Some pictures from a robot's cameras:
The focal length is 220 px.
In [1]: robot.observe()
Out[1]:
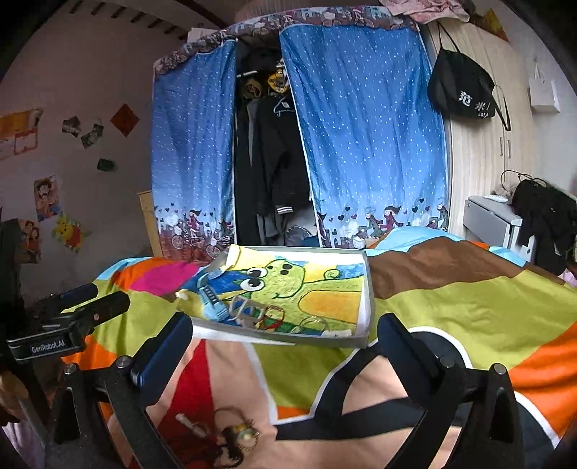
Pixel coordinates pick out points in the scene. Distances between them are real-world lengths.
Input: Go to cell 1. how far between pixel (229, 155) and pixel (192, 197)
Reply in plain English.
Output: The distance separating pixel (229, 155) and pixel (192, 197) is roughly 35 cm.
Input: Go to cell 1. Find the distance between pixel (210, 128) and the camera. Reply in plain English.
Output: Seen from the camera, pixel (210, 128) lies at a depth of 97 cm.
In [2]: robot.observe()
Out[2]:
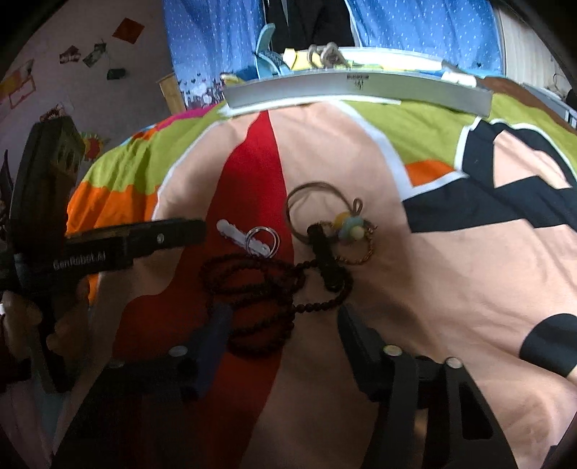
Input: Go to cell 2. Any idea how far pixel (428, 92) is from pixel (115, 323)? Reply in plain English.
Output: Straight-line distance, pixel (428, 92) to pixel (115, 323): 36 cm.
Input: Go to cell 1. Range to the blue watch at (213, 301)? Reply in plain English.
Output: The camera sees the blue watch at (213, 301) at a depth of 38 cm.
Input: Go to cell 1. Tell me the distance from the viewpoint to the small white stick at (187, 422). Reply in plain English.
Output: The small white stick at (187, 422) is at a depth of 26 cm.
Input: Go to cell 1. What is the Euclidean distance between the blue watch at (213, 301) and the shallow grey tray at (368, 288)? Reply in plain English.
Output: A straight line from the blue watch at (213, 301) to the shallow grey tray at (368, 288) would be 28 cm long.
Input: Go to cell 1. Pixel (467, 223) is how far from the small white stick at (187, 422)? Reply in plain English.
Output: The distance separating the small white stick at (187, 422) and pixel (467, 223) is roughly 125 cm.
